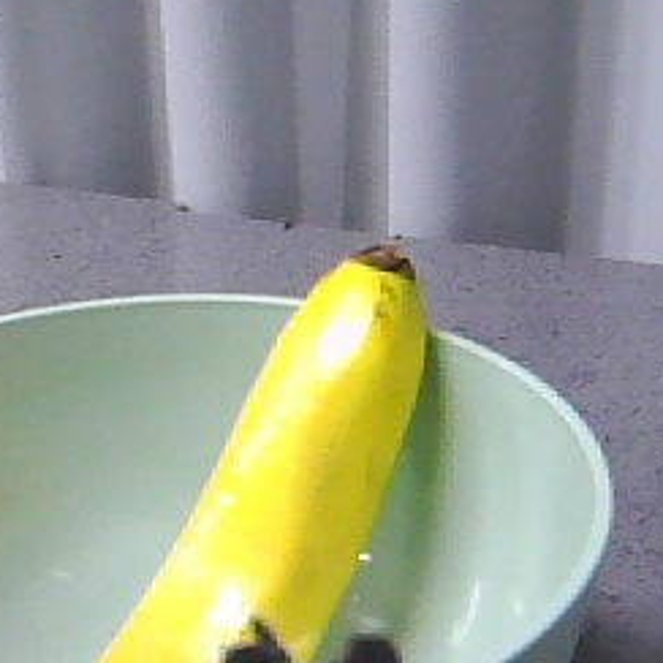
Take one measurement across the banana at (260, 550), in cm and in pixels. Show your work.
Real size ~ 4.1 cm
Edges: (196, 506), (337, 603)
Size in pixels = sqrt((337 - 196)**2 + (603 - 506)**2) = 171 px
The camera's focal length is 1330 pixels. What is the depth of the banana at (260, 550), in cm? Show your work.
Depth = focal length * real size / size in pixels = 1330 * 4.1 / 171 = 31.9 cm
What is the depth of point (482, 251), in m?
0.683
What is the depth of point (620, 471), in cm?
47.0
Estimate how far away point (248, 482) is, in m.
0.320
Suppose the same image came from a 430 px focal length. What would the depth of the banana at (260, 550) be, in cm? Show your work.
Depth = focal length * real size / size in pixels = 430 * 4.1 / 171 = 10.3 cm
